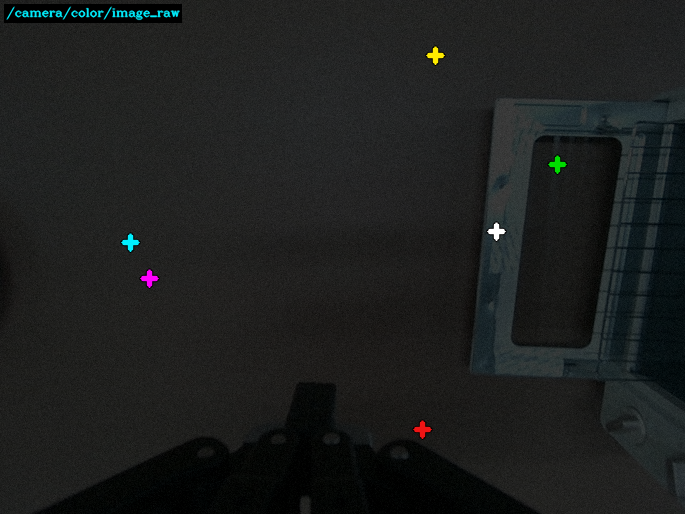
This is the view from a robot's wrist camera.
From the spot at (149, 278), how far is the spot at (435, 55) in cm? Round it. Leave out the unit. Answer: 39
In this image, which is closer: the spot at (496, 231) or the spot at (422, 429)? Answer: spot at (496, 231)
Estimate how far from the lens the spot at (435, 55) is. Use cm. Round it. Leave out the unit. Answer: 42
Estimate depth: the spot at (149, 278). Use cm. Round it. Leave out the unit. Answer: 46
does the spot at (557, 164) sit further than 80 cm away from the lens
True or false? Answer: False.
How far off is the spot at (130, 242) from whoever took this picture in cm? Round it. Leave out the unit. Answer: 46
